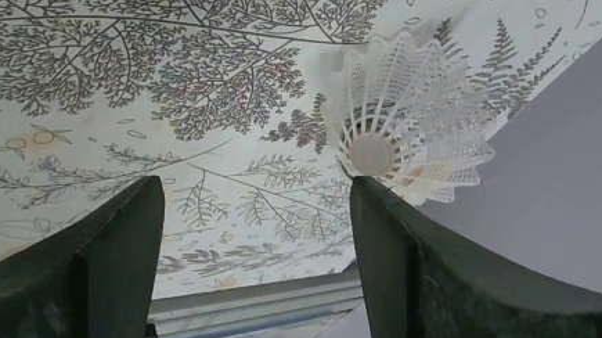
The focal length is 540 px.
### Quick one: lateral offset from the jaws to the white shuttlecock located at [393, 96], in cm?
right by 6.0 cm

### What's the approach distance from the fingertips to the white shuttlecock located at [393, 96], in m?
approx. 0.076 m

